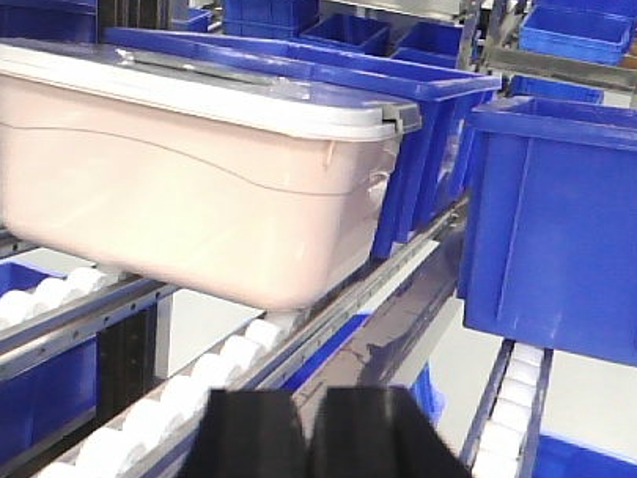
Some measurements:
Prompt: For the spot at (378, 194) and the spot at (291, 102), which is farther from the camera? Format: JSON
Response: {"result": "spot at (378, 194)"}

Prompt: Please tell me the depth of the spot at (233, 230) as seen from the camera. [m] Format: JSON
Response: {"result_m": 0.534}

Prompt: Estimate how far from the lens the spot at (134, 271) is. [m] Format: JSON
Response: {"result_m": 0.580}

Prompt: Distance, the spot at (291, 102) to the spot at (227, 208)? [m] Format: JSON
Response: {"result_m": 0.091}

Prompt: What distance is the spot at (298, 330) from the camera at? [m] Format: JSON
Response: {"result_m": 0.544}

Prompt: The spot at (227, 208) is how far from the camera? [m] Format: JSON
Response: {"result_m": 0.529}

Prompt: Camera distance of the spot at (33, 345)? [m] Format: JSON
Response: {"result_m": 0.494}

Prompt: Could you work out the distance between the spot at (298, 330) and the spot at (233, 230)? [m] Format: JSON
Response: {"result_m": 0.084}

